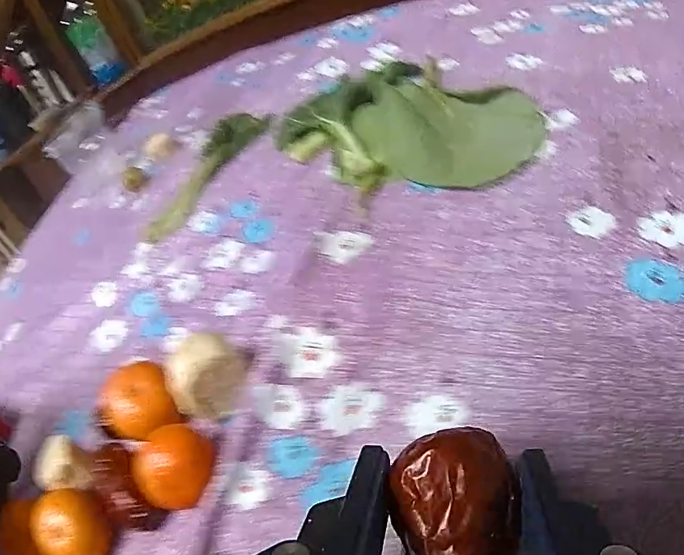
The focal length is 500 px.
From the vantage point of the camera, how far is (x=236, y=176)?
36.2 cm

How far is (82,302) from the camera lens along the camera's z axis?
1.132 feet

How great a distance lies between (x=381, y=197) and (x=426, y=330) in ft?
0.321

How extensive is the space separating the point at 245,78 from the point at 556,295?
49.1cm

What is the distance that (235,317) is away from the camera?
248mm

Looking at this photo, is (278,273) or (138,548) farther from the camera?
(278,273)

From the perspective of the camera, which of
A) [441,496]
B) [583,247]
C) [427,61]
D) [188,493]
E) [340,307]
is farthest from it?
[427,61]

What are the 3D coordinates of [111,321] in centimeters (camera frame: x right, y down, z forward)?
(-15.4, 2.5, 30.4)

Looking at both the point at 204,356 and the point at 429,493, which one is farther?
the point at 204,356

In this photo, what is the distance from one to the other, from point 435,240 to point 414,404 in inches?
3.35

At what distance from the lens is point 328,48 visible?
19.90 inches

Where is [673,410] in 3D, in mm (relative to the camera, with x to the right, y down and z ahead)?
(105, 42, 129)

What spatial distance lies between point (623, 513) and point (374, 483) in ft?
0.268

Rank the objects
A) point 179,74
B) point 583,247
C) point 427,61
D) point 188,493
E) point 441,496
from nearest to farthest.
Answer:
point 441,496
point 188,493
point 583,247
point 427,61
point 179,74

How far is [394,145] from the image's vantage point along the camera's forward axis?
0.278 metres

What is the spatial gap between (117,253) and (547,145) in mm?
318

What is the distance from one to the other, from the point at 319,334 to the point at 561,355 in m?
0.102

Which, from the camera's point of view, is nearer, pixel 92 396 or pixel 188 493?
pixel 188 493

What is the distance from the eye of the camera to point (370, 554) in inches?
3.04

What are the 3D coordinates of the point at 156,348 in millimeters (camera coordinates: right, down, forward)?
(-104, 36, 261)

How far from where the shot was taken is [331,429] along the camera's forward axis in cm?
18.0

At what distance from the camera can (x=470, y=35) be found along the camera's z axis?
16.09 inches

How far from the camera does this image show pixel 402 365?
187 mm
